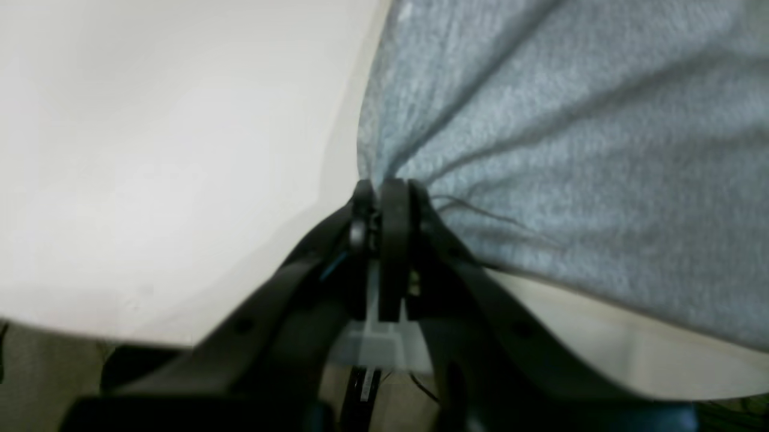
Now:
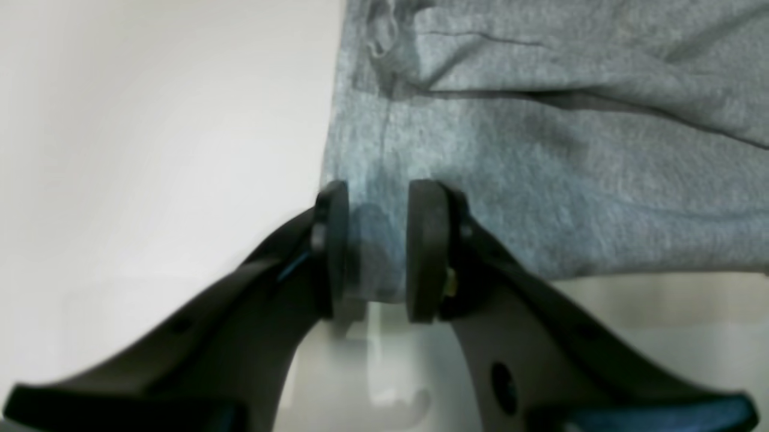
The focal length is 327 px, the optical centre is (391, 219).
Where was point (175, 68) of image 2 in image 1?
out of view
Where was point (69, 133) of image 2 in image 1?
out of view
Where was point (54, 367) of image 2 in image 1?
out of view
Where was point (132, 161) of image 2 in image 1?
out of view
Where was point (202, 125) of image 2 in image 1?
out of view
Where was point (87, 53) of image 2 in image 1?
out of view
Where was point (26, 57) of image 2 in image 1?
out of view
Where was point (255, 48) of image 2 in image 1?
out of view
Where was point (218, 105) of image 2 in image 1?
out of view
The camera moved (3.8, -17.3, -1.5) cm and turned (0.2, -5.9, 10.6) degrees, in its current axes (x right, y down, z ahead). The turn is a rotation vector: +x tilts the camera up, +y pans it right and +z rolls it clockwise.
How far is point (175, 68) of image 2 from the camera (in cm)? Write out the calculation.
Match in image 1: out of view, so can't triangulate
Depth ≈ 15.1 cm
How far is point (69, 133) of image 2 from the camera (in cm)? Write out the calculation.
Match in image 1: out of view, so can't triangulate
Depth ≈ 14.2 cm
